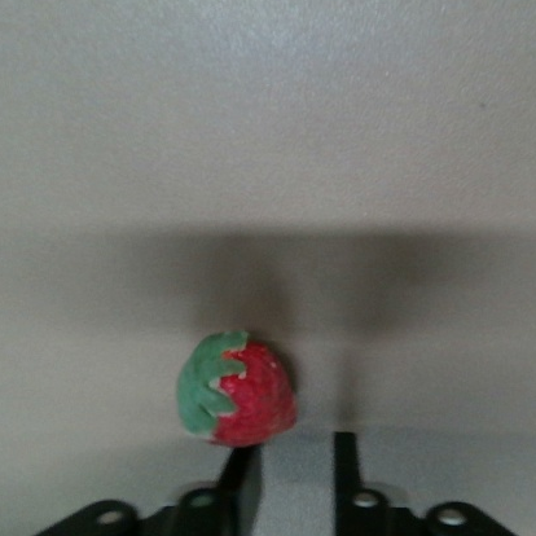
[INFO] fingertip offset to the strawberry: Left: 1 centimetre, then up: 3 centimetres, then back: 3 centimetres
